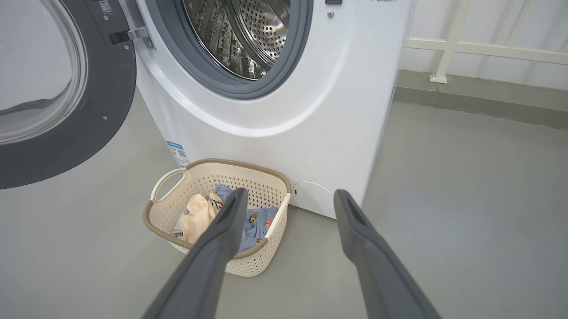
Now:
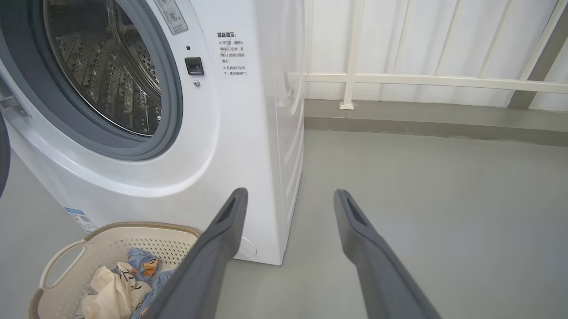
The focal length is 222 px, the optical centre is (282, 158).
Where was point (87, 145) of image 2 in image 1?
[200, 80]
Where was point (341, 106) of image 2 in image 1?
[431, 78]
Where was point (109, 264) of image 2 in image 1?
[202, 193]
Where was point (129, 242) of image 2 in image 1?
[219, 178]
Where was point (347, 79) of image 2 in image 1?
[446, 48]
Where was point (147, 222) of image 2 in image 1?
[239, 161]
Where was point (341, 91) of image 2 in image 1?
[434, 62]
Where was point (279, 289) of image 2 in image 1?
hidden
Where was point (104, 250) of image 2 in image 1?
[199, 181]
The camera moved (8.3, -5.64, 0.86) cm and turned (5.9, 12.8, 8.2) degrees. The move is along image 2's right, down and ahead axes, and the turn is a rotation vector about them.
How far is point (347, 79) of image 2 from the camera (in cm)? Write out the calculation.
In image 1: (446, 48)
Lens distortion: too large to triangulate
Depth by eye ~ 100.4 cm
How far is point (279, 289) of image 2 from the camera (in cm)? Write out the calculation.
In image 1: hidden, so can't triangulate
Depth by eye ~ 47.3 cm
